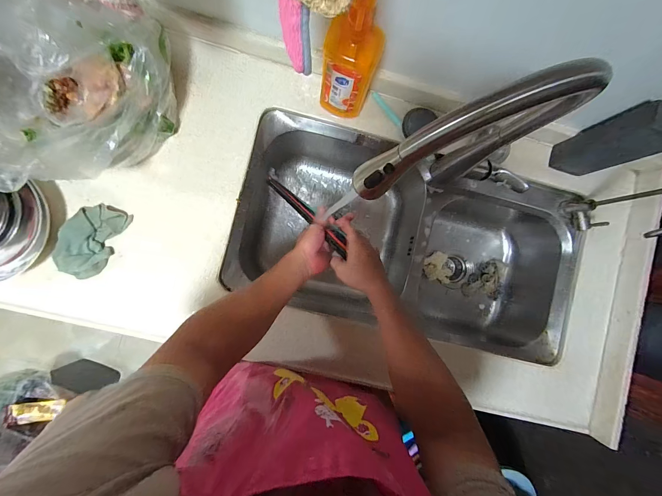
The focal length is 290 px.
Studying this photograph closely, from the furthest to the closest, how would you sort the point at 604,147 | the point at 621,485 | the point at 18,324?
the point at 18,324, the point at 621,485, the point at 604,147

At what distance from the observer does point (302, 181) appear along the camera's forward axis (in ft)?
2.652

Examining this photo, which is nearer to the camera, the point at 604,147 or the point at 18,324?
the point at 604,147

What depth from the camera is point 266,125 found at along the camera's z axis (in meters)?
0.603

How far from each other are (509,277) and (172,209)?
856 millimetres

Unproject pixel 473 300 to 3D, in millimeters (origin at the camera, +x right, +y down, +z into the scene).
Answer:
(409, 149, 831)

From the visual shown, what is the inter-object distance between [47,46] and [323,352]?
62.1 cm

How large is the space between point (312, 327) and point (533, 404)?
0.508 m

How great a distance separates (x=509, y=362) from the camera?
2.062ft

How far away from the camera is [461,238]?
84.7cm

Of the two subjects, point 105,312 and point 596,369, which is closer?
point 105,312

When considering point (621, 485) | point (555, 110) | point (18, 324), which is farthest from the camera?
point (18, 324)

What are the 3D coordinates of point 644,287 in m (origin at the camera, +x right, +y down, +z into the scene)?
(0.654, 0.082, 0.606)

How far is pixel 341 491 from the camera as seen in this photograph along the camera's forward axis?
220mm

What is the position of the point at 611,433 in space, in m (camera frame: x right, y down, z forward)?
(0.583, 0.386, 0.603)

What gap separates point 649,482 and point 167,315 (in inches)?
39.09

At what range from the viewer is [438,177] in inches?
25.01

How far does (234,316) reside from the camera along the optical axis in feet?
1.270

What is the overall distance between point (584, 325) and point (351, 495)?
0.735 metres

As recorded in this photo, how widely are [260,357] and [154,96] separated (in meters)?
0.507

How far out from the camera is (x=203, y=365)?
0.347 m

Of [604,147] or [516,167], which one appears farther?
[516,167]

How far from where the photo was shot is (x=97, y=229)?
0.544 m
